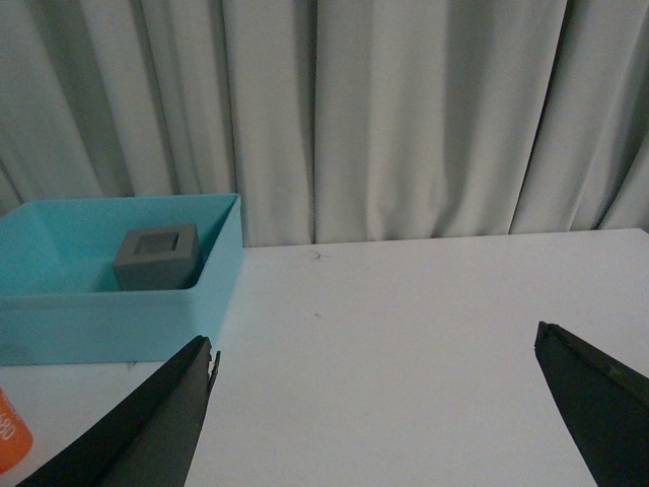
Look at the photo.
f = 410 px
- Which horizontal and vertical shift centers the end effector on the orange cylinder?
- Depth aside, aligning with the orange cylinder needs a move of 283 mm to the left and 257 mm down.
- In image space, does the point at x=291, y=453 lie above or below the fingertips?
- The point at x=291, y=453 appears below the fingertips in the camera image.
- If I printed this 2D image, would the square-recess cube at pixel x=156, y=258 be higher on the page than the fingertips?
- Yes.
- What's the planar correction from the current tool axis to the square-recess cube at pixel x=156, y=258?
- The sideways and vertical offset from the gripper's axis to the square-recess cube at pixel x=156, y=258 is 212 mm to the left and 183 mm down.
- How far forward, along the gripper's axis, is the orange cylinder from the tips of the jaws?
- Projected onto the approach axis, the distance from the fingertips to the orange cylinder comes to 146 mm.
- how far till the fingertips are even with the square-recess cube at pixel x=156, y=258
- The square-recess cube at pixel x=156, y=258 lies ahead of the gripper tips, along the gripper axis, by 337 mm.
